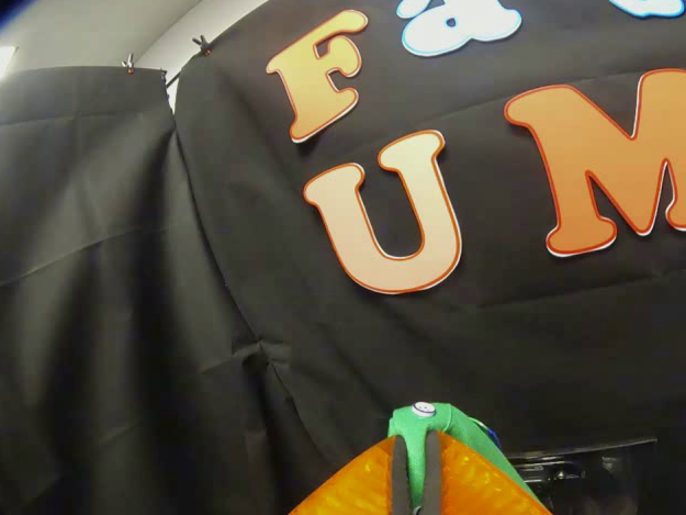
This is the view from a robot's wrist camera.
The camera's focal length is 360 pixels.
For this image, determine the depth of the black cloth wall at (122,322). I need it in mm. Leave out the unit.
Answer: 654
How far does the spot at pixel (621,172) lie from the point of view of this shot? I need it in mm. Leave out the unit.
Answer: 441
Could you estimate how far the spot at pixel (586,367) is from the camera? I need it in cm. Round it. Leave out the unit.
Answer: 52
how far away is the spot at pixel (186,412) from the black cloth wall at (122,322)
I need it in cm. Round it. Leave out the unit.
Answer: 26
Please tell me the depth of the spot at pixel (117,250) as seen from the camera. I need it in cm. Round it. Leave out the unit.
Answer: 70
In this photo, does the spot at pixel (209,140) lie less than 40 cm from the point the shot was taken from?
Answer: no
